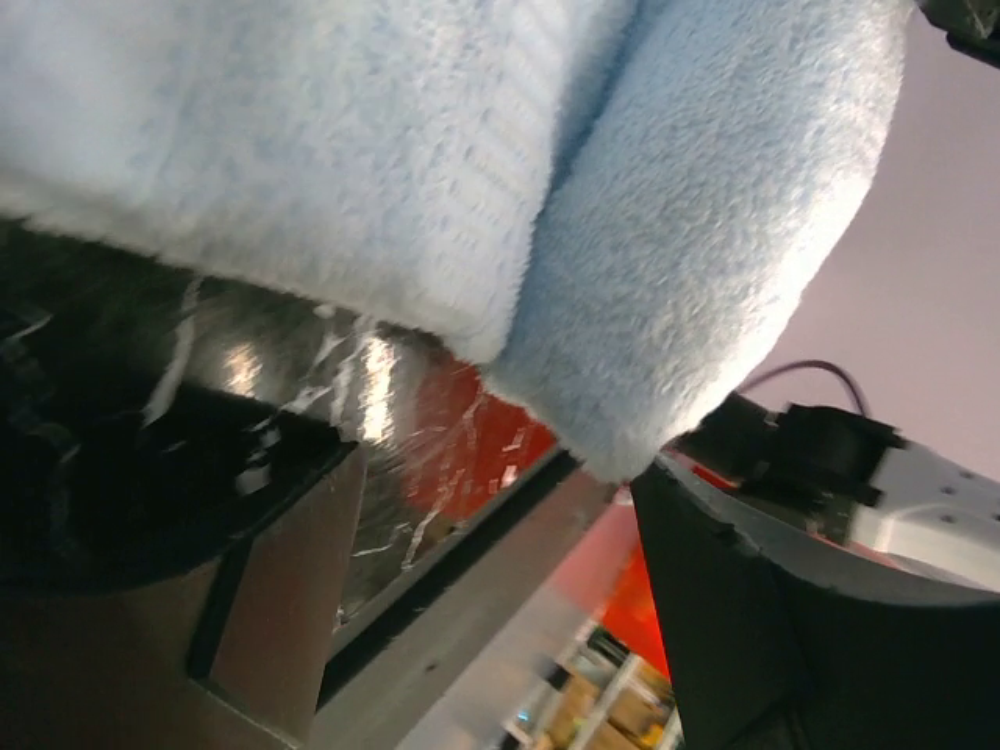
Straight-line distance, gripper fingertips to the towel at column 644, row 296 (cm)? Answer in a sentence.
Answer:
The distance from the fingertips to the towel at column 644, row 296 is 6 centimetres.
